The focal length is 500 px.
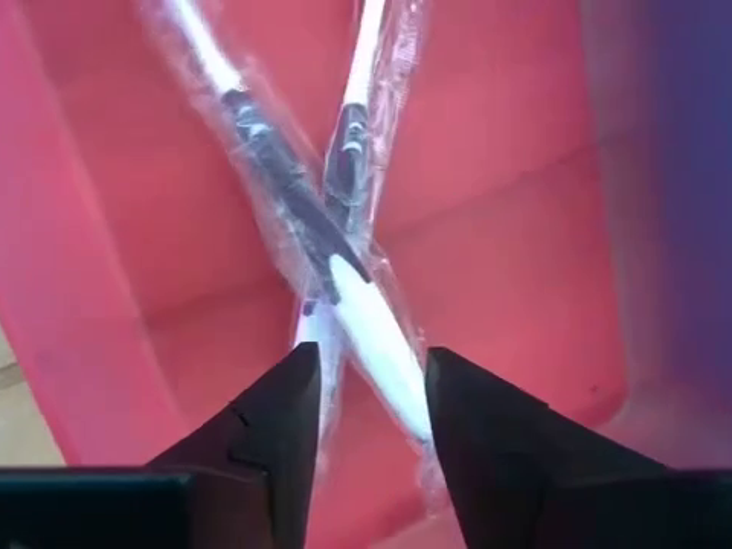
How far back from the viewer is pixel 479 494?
0.261 ft

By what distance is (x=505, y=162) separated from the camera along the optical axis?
171mm

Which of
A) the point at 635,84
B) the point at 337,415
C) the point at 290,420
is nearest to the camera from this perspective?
the point at 290,420

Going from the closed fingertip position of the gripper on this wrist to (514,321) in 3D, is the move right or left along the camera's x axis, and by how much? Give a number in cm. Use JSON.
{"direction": "right", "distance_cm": 5.2}

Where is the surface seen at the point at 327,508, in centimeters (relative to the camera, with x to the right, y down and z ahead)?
(-1.3, 7.9, 16.4)

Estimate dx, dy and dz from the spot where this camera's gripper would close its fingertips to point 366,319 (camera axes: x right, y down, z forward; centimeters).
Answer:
(-0.2, -0.8, 2.5)

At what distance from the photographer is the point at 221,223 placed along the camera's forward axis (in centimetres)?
13.7

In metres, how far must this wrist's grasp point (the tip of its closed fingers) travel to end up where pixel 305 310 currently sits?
0.040

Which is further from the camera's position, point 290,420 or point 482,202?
point 482,202

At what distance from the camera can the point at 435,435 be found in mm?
100

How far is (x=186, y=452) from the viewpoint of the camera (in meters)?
0.060

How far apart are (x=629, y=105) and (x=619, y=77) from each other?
11mm

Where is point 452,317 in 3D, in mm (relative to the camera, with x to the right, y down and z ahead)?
(29, 15, 172)

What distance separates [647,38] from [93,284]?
0.193m

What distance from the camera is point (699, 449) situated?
18.8 centimetres

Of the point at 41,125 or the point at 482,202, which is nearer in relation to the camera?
the point at 41,125

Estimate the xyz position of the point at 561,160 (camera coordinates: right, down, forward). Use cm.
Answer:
(6.9, -4.0, 18.0)

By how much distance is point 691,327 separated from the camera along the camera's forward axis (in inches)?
7.46

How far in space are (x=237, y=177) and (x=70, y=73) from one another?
0.047 meters

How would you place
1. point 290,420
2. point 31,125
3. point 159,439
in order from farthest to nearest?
point 159,439, point 31,125, point 290,420

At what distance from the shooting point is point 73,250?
123 mm

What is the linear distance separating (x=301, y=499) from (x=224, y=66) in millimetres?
109

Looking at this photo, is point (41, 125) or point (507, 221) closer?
point (41, 125)

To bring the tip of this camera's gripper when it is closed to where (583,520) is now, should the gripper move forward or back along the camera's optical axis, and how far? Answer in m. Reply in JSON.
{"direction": "back", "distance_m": 0.056}

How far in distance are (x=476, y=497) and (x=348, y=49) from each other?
0.120m

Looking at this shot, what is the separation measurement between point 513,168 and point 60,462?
0.166m

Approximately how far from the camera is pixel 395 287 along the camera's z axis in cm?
16.2
